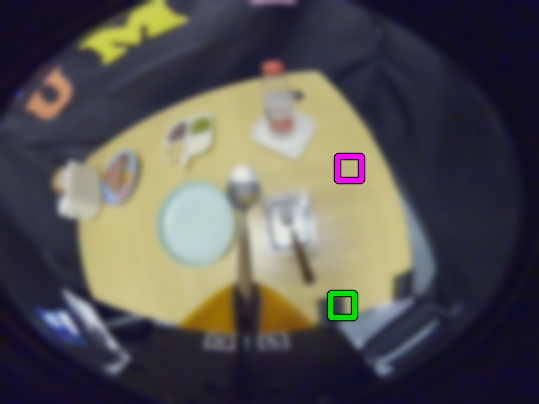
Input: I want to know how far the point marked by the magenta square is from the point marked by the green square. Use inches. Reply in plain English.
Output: Estimated: 12.7 inches.
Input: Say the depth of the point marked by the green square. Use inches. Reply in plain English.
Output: 10.7 inches, roughly.
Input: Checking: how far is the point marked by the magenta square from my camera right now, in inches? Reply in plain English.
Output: Estimated at 14.3 inches.
